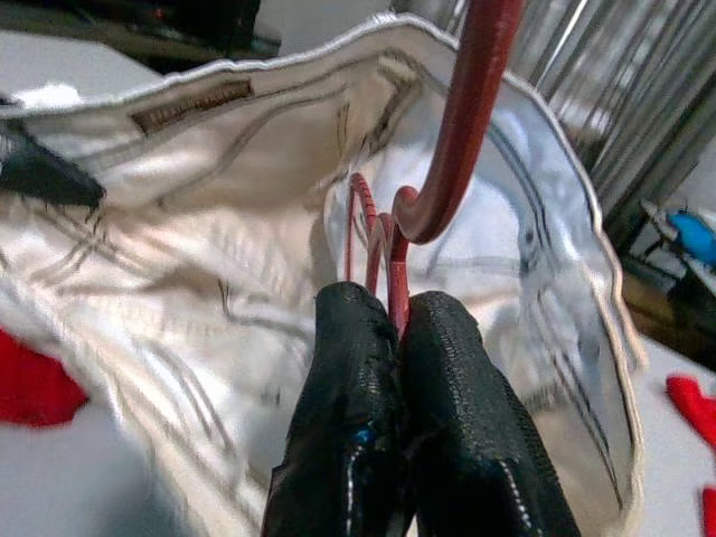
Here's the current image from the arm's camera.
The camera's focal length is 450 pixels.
distant one of point (x=697, y=506), point (x=597, y=299) = point (x=697, y=506)
real distance point (x=558, y=321) to point (x=582, y=339) = 1.5 cm
point (x=582, y=339) camera range = 20.1 cm
distance from point (x=697, y=506) to point (x=407, y=58) = 41.7 cm
